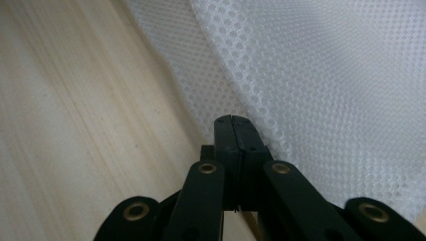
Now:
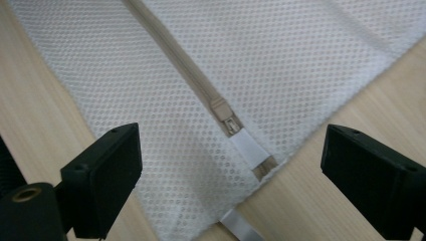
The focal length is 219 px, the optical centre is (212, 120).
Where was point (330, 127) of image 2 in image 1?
on the gripper
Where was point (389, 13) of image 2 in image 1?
out of view
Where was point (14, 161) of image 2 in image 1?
out of view
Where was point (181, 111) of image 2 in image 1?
hidden
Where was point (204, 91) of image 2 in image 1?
hidden
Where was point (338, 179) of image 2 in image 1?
on the gripper
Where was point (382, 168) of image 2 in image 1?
on the gripper
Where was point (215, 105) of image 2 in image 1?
hidden
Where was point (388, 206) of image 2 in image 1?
on the gripper
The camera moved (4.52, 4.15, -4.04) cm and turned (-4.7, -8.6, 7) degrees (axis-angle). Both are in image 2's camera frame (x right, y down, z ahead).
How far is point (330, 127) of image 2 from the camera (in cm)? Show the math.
In image 1: it moves with the camera, so can't triangulate
Estimated depth ≈ 8.8 cm
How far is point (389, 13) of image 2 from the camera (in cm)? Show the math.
In image 1: out of view, so can't triangulate
Estimated depth ≈ 15.9 cm
